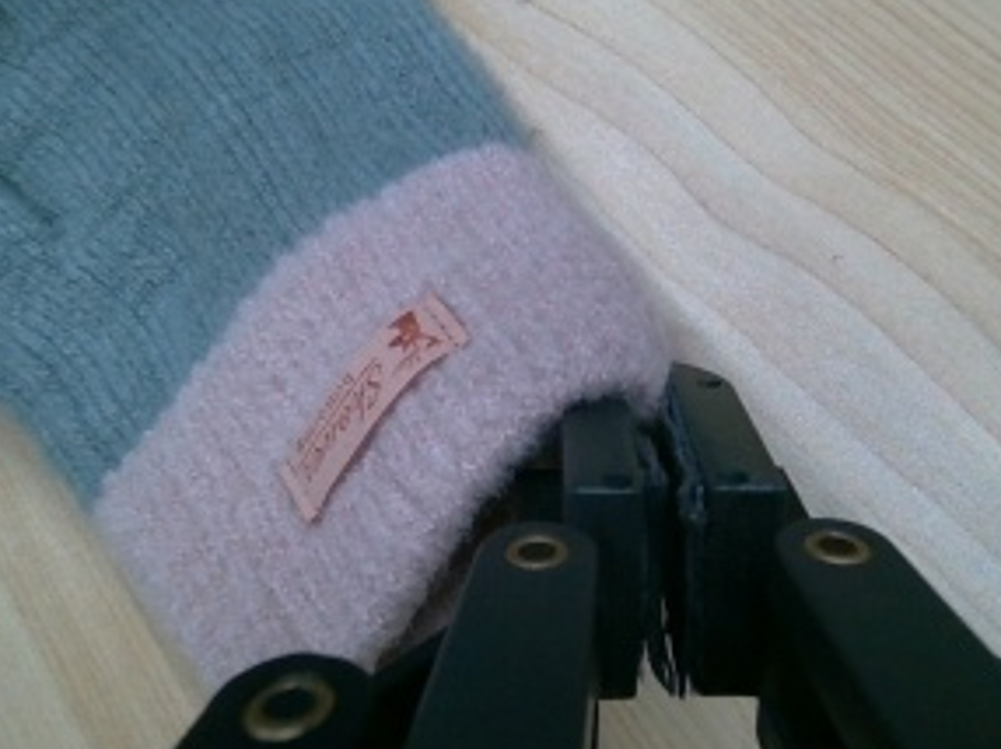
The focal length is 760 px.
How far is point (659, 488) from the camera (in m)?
0.09
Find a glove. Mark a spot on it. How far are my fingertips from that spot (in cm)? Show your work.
Where the fingertips would meet: pixel (635, 432), depth ≈ 11.2 cm
Glove: pixel (239, 176), depth ≈ 13.7 cm
Ahead = object depth - fingertip depth = 13.7 - 11.2 = 2.5 cm
Right of the fingertips ≈ -6.9 cm
Down from the fingertips ≈ -4.4 cm
Straight-line distance = √(ahead² + right² + down²) = √(2.5² + (-6.9)² + (-4.4)²) = 8.6 cm
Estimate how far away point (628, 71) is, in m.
0.16
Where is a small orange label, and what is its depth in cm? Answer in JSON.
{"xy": [425, 334], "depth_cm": 11.8}
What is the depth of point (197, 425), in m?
0.11
